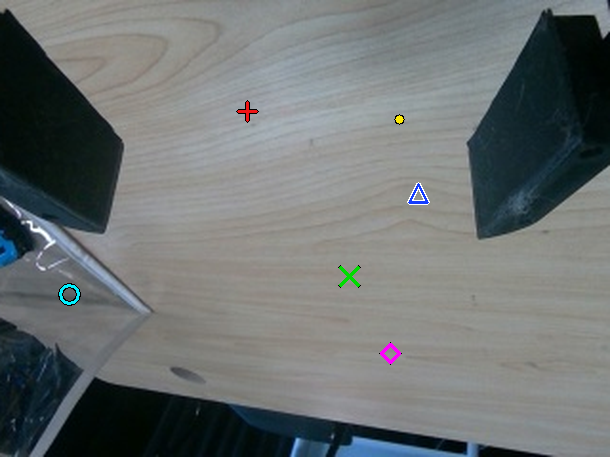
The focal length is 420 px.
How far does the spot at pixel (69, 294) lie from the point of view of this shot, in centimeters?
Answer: ~44.2 cm
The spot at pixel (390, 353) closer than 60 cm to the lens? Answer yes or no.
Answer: yes
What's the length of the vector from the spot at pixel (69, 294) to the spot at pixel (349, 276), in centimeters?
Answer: ~32.2 cm
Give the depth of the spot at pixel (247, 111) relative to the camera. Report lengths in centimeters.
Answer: ~19.5 cm
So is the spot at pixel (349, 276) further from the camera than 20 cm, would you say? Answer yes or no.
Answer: yes
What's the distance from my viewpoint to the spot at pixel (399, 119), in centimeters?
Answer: ~17.3 cm
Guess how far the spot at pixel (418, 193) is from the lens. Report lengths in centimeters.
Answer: ~20.1 cm
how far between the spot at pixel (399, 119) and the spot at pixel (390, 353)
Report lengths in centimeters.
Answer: ~22.5 cm
